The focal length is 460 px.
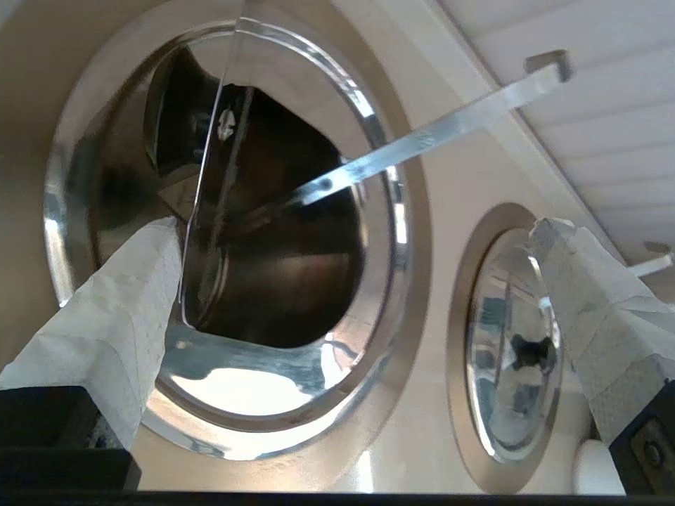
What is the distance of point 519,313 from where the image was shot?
0.510 metres

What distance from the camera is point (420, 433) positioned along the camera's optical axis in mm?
359

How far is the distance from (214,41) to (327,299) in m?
0.158

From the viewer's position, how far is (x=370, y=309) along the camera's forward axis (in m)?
0.319

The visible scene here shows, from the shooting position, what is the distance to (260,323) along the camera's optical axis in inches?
9.71

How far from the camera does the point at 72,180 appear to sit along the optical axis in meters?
0.182

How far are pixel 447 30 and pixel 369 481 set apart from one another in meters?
0.329

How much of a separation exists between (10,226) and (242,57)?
13.7 centimetres

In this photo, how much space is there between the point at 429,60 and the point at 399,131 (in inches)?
3.06

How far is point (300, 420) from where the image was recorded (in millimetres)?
259

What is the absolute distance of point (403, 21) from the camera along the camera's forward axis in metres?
0.335

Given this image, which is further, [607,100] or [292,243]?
[607,100]

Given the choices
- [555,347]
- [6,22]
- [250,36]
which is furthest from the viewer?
[555,347]

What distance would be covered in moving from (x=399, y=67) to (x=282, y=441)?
27.1 cm

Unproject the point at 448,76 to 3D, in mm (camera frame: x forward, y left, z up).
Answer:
(386, -92, 148)

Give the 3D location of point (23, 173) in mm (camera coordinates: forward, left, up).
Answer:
(170, 121, 30)

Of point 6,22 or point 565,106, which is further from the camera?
point 565,106

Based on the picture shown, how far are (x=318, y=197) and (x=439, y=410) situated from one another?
216 mm

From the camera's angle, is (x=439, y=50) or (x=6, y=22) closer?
(x=6, y=22)

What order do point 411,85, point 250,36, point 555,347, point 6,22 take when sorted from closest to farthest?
point 6,22
point 250,36
point 411,85
point 555,347

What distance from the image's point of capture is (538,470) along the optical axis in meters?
0.540

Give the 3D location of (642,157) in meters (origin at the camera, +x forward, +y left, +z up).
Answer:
(0.517, -0.338, 0.106)

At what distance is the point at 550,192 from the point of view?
1.883ft
